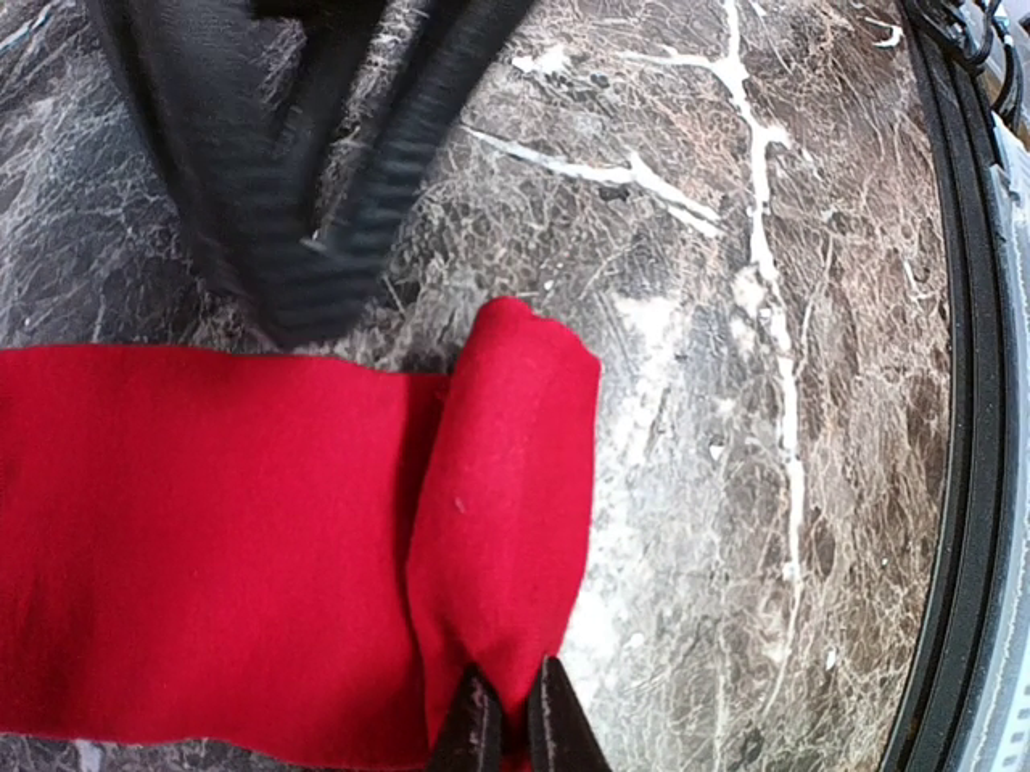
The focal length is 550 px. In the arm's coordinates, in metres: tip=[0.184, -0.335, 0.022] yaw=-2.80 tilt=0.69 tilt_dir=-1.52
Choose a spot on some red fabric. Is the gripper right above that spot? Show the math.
Red fabric: at (266, 554)
Going straight down, the gripper lands at: (497, 657)
Error right in the image: about -0.044 m
Error up in the image: about 0.022 m
Image right, in the arm's axes = (cos(yaw), sin(yaw)) = (cos(-2.80), sin(-2.80)) = (-0.942, -0.335)
Image up, in the arm's axes = (-sin(yaw), cos(yaw)) = (0.335, -0.942)
Move = error right * image right + error up * image up = -0.044 * (-0.942, -0.335) + 0.022 * (0.335, -0.942) = (0.049, -0.006) m
Goal = tip + move = (0.184, -0.335) + (0.049, -0.006) = (0.233, -0.341) m
Distance to move = sqrt(0.049^2 + (-0.006)^2) = 0.049 m
Lined up (within 0.02 m)? 0.049 >= 0.02, so no
